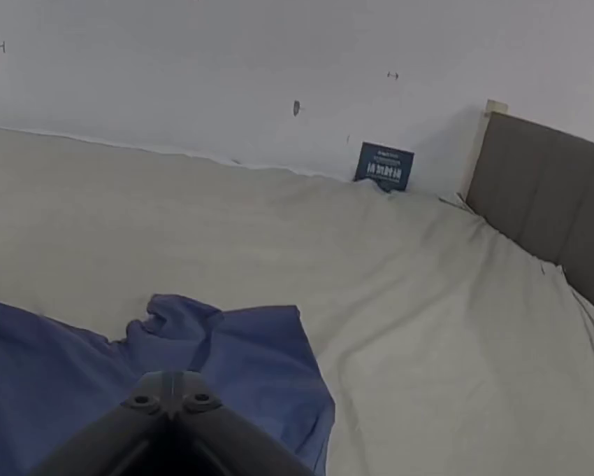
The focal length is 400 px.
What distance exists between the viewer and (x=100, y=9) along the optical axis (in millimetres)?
947

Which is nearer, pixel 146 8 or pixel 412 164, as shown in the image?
pixel 146 8

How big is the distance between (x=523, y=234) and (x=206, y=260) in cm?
78.0

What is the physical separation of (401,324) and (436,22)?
39.33 inches

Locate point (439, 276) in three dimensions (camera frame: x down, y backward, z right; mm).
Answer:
(66, -659, 245)

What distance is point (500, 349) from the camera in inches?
20.23

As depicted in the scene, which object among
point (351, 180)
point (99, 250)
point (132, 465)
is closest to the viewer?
point (132, 465)

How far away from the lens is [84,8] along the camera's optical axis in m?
0.936

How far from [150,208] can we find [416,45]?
94.7 centimetres

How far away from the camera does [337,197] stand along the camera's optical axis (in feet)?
3.209

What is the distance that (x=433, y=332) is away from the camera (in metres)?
0.518

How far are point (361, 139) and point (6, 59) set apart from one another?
118.8 centimetres

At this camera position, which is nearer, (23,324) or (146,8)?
(23,324)

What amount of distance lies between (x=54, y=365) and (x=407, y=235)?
69.8cm

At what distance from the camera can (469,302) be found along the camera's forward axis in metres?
0.604

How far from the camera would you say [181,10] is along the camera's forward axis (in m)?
0.989

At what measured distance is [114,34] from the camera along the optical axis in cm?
98.6

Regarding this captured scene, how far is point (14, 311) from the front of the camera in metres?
0.322

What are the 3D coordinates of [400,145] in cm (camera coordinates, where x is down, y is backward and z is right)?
(-28.1, -123.7, 34.0)

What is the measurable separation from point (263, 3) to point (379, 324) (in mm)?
944

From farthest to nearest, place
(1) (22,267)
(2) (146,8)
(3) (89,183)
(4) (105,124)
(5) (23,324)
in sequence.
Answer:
(4) (105,124) → (2) (146,8) → (3) (89,183) → (1) (22,267) → (5) (23,324)

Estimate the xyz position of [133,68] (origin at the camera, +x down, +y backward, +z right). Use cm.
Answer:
(-50.8, -103.7, -46.5)

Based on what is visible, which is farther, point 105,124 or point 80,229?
point 105,124
